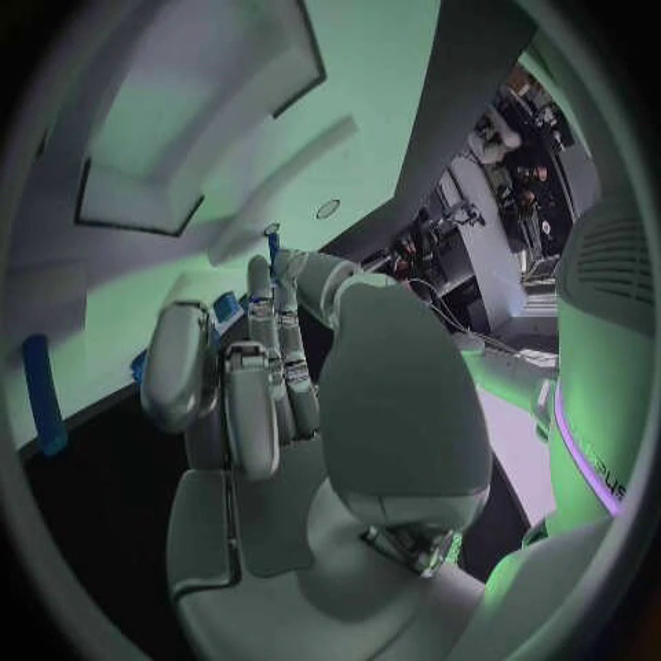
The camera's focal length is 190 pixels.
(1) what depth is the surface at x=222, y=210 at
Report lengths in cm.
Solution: Looks like 8.1 centimetres.
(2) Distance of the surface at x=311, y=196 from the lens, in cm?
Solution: Roughly 11.4 centimetres.
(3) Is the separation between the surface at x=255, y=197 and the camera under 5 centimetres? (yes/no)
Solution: No.
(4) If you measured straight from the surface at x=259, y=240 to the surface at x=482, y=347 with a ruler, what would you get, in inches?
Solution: ~20.3 inches
